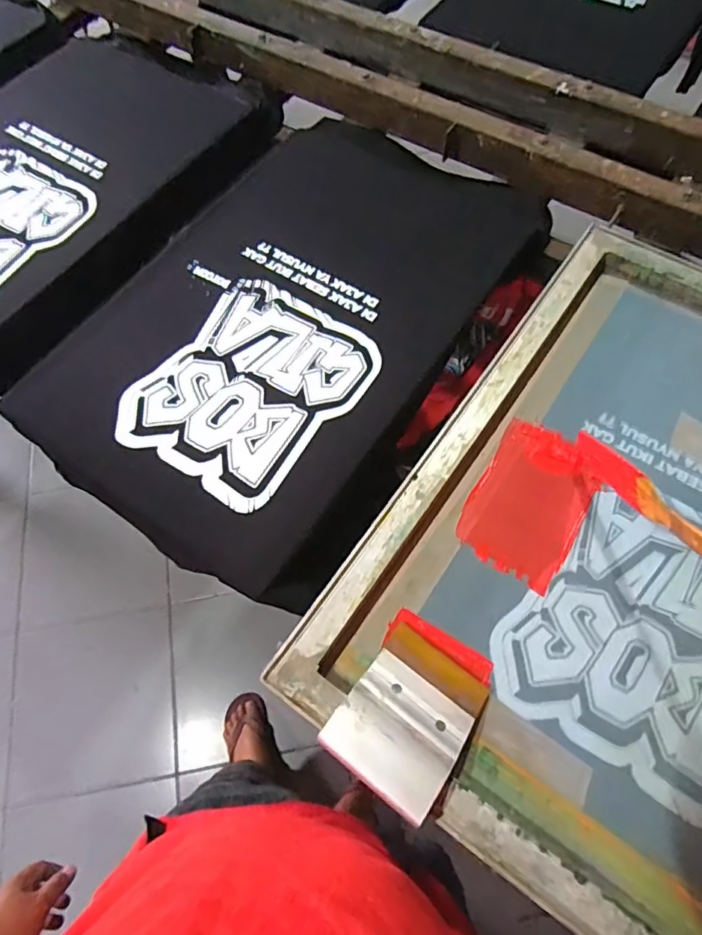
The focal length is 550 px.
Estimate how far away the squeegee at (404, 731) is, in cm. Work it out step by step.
Edge pixels: (456, 639), (366, 786)
Actual span: about 14.7 cm
Span in pixels = sqrt((456 - 366)^2 + (786 - 639)^2) = 172 px
Distance from the camera = focal length * actual span / span in pixels = 550 * 14.7 / 172 = 47.0 cm
